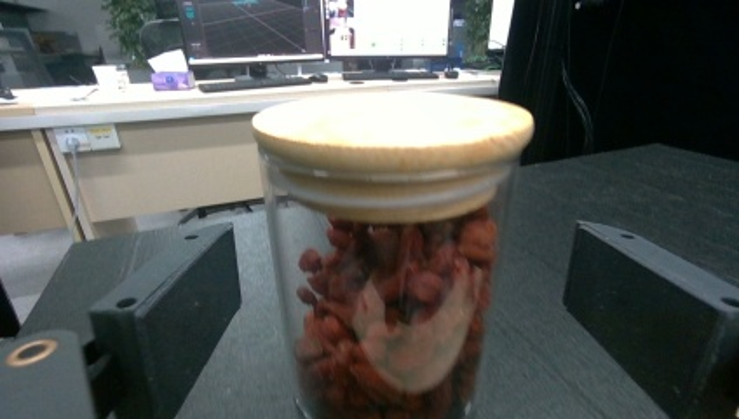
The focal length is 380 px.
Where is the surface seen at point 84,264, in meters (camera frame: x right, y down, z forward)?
(-0.146, 0.028, 0.192)

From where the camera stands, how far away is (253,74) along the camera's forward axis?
155.4 centimetres

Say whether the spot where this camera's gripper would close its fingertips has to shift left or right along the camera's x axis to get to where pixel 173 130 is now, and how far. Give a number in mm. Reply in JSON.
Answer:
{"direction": "left", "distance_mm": 639}

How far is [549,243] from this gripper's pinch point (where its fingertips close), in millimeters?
119

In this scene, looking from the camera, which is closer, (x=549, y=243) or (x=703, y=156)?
(x=549, y=243)

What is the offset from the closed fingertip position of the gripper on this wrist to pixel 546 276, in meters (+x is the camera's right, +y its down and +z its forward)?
(0.071, 0.023, 0.058)

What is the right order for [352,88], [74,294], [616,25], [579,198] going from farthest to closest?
[352,88] > [616,25] > [579,198] > [74,294]

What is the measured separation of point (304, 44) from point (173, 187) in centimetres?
77.8

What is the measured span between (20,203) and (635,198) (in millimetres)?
1574

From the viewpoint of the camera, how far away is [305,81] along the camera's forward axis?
1501mm

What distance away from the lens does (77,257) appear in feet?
0.65

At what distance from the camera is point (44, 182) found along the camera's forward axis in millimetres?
1169

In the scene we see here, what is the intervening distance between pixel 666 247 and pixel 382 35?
5.407 feet

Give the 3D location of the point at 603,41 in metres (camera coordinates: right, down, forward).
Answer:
(0.670, -0.483, 1.073)

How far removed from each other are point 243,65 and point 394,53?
0.65 metres

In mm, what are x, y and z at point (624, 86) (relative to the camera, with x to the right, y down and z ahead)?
(733, -355, 1079)

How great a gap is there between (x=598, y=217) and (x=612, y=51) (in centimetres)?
111.1

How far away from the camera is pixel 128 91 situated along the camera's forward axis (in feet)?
4.41

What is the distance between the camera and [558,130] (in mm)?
1224

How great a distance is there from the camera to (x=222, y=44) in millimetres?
1465

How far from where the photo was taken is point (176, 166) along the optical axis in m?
1.26

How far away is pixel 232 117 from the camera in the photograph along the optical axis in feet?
4.08

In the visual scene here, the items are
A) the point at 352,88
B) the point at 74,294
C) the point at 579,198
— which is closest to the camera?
the point at 74,294

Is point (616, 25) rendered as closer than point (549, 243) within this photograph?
No

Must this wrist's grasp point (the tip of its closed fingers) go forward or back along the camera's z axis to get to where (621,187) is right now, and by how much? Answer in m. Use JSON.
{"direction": "forward", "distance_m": 0.146}

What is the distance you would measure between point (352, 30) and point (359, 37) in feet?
0.13

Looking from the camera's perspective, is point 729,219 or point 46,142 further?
point 46,142
